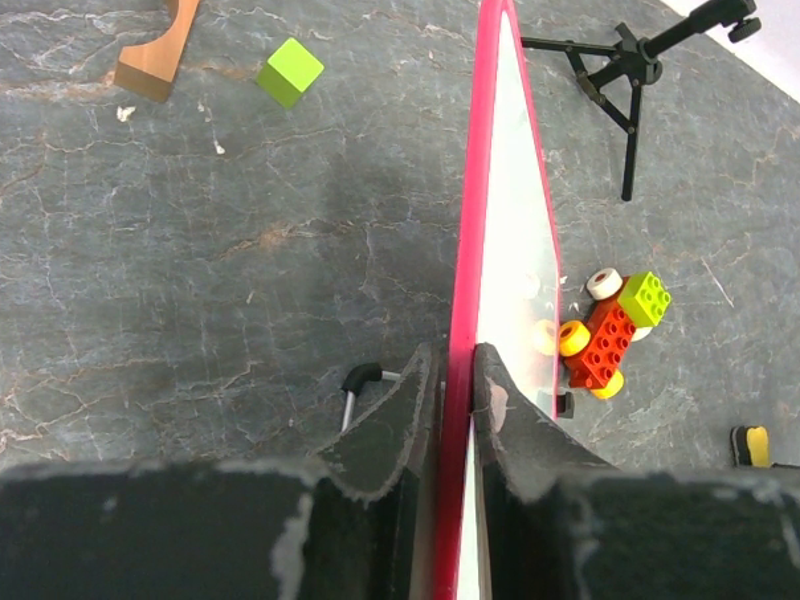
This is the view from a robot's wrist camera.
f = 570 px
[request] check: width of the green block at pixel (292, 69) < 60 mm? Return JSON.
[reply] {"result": true}
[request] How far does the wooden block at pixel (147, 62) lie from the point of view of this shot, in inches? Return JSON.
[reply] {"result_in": 11.1}
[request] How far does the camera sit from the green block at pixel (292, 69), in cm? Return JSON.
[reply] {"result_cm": 32.6}
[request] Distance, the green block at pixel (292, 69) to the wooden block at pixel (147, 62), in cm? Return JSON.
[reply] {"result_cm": 7.5}
